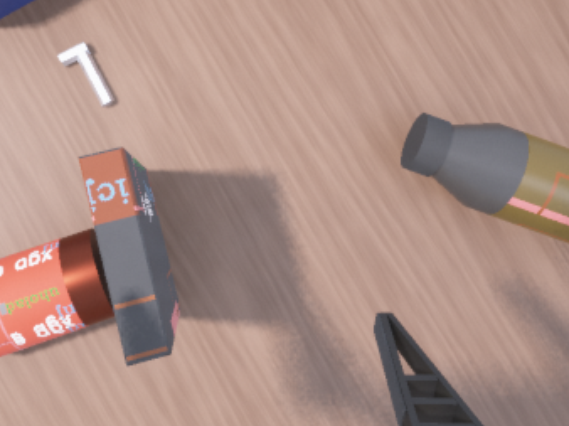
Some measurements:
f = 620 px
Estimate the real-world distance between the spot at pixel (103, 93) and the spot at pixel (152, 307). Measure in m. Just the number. 0.14
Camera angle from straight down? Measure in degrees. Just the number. 8
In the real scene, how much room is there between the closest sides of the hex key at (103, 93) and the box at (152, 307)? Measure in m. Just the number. 0.04
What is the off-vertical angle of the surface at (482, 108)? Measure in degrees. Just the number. 90
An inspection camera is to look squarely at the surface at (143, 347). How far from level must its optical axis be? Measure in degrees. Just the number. 90
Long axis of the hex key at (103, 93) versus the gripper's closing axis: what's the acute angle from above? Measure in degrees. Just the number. 61
